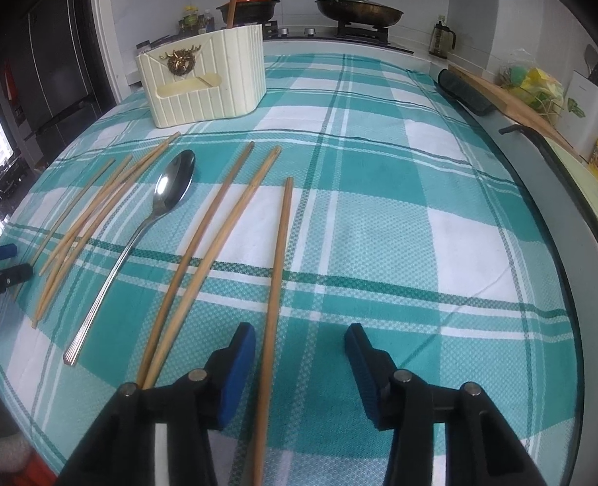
From the camera's point of view, which is nearer: the spot at (393, 192) or the spot at (221, 75)? The spot at (393, 192)
i need the depth for the spot at (429, 348)
Round it. Write numbers in words. Eleven centimetres
Depth to the spot at (296, 377), please. Round it. Write numbers in words. Eleven centimetres
Which of the spot at (326, 81) and the spot at (425, 290) is the camera farther from? The spot at (326, 81)
